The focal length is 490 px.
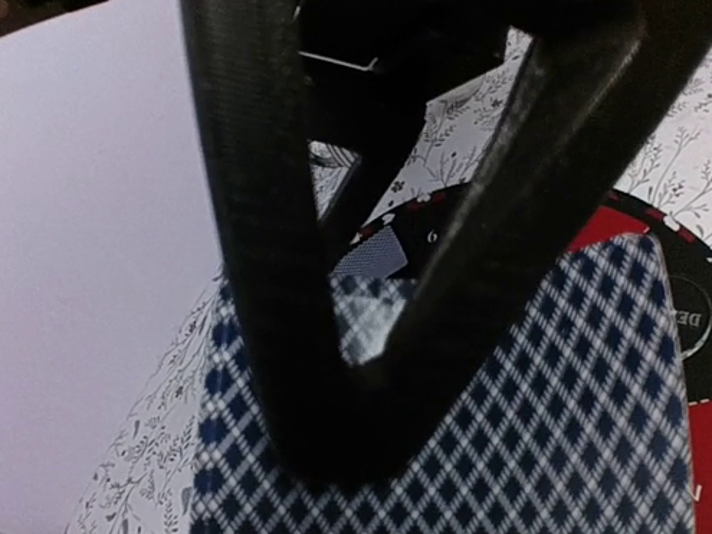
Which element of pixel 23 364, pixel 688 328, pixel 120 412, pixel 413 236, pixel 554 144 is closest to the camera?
pixel 554 144

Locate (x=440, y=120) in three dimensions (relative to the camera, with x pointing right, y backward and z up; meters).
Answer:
(0.096, -0.540, 0.168)

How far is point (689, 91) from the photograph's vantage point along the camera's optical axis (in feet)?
1.134

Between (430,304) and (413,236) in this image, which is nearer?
(430,304)

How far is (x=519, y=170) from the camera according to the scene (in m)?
0.052

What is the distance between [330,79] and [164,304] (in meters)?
0.548

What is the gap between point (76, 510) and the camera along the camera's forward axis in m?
0.547

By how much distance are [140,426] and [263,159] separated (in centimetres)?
61.6

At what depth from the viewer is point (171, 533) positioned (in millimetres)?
421

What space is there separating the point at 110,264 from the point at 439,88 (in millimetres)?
537

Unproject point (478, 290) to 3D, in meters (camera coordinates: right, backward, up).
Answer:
(0.014, -0.055, -0.003)

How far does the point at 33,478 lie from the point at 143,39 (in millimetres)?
578

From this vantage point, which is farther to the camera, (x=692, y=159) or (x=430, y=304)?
(x=692, y=159)

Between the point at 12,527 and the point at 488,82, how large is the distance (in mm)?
841

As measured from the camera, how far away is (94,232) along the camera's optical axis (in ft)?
1.758

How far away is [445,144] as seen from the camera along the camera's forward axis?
50.8 cm

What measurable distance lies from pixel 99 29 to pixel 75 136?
0.132m

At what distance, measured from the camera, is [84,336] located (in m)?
0.544

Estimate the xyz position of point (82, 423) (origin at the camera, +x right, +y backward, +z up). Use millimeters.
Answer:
(-359, -554, -204)

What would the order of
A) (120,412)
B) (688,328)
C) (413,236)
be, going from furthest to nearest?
(120,412), (413,236), (688,328)

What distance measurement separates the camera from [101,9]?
1.581 feet

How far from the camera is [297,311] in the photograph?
0.170 feet

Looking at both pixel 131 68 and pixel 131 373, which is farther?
pixel 131 373
